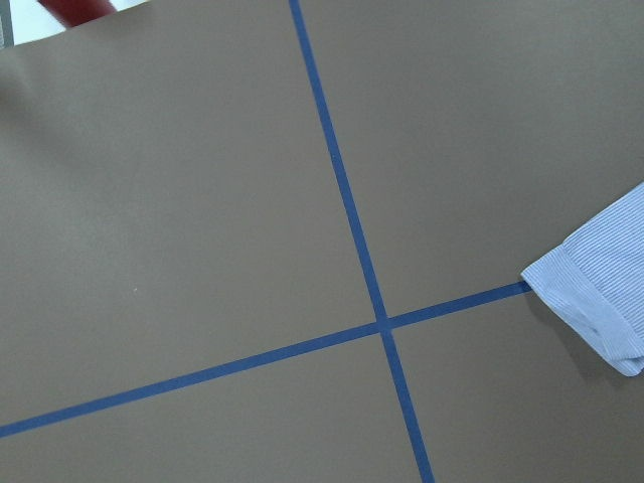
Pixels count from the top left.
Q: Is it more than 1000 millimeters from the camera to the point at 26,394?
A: no
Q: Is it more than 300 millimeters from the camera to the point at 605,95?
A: yes
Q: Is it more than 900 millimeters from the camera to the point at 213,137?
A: no
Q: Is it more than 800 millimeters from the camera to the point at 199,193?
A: no
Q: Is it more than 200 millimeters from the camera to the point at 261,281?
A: yes
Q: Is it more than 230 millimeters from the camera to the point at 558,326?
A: yes
